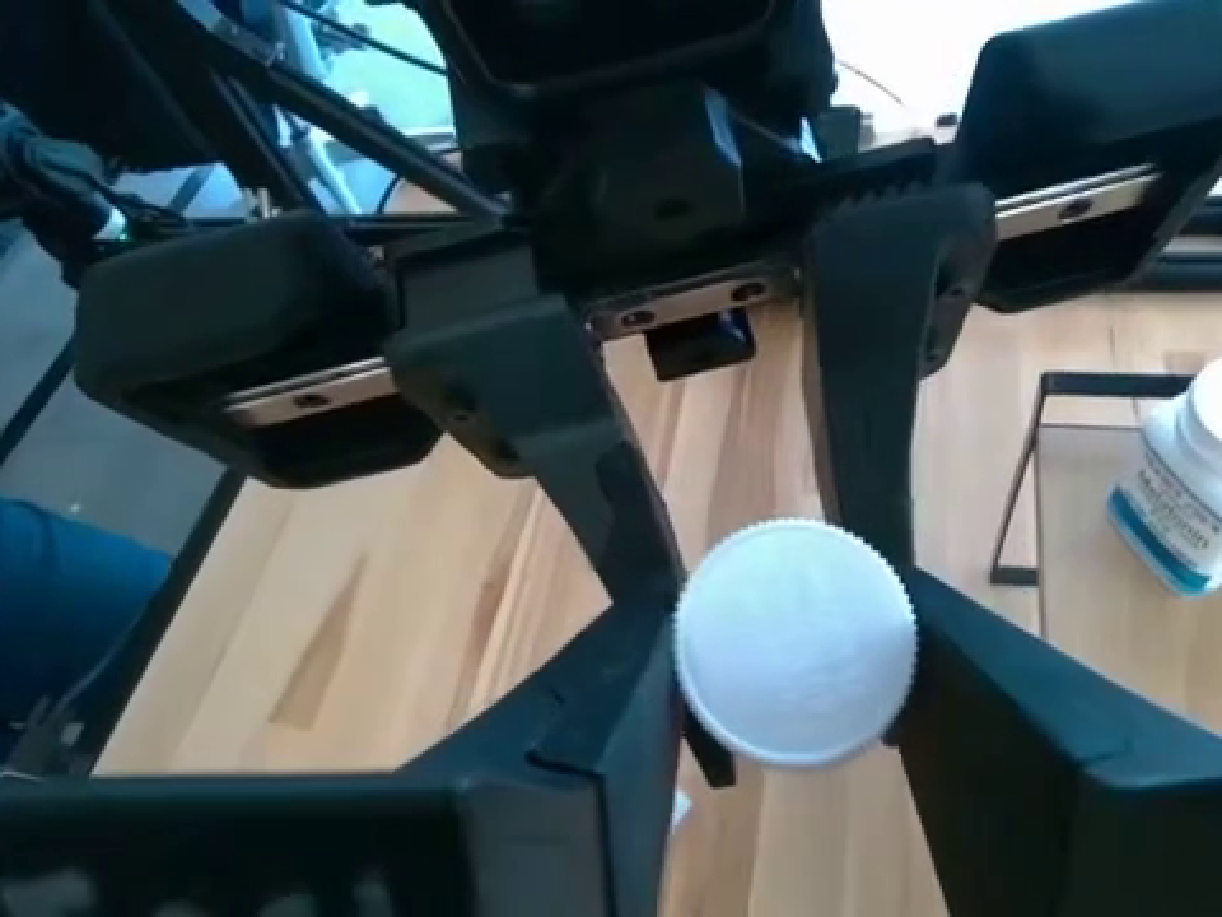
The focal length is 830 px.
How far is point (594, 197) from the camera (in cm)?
12.8
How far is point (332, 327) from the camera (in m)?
0.136
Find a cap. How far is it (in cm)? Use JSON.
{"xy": [795, 627], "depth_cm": 8.8}
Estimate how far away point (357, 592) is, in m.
0.528
